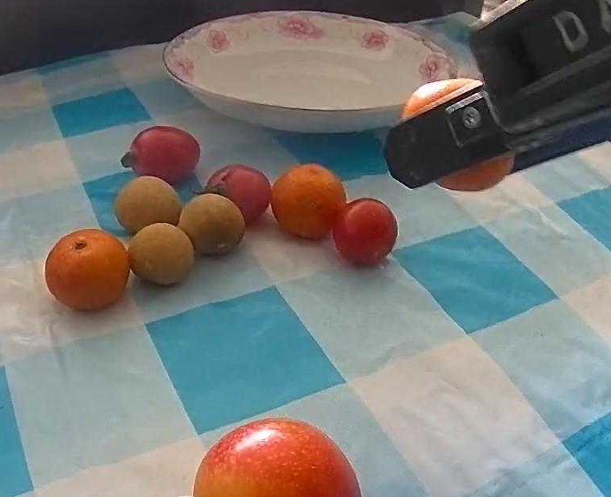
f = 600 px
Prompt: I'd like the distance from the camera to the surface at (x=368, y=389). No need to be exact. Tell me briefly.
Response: Estimated at 20 centimetres.

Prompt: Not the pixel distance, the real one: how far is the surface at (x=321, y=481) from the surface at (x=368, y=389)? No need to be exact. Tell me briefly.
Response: approx 8 centimetres

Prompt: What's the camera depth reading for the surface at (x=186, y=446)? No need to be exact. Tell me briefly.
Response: 18 centimetres or so.

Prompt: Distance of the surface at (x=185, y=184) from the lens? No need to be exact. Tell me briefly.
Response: 30 centimetres from the camera.

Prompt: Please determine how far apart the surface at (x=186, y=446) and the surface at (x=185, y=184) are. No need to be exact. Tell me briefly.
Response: Roughly 16 centimetres.

